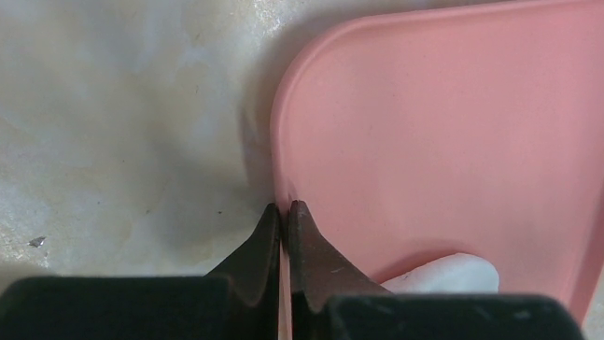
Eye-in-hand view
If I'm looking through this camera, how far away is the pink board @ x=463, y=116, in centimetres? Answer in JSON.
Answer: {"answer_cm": 17.1}
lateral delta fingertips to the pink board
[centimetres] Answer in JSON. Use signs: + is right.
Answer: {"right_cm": 7.5}
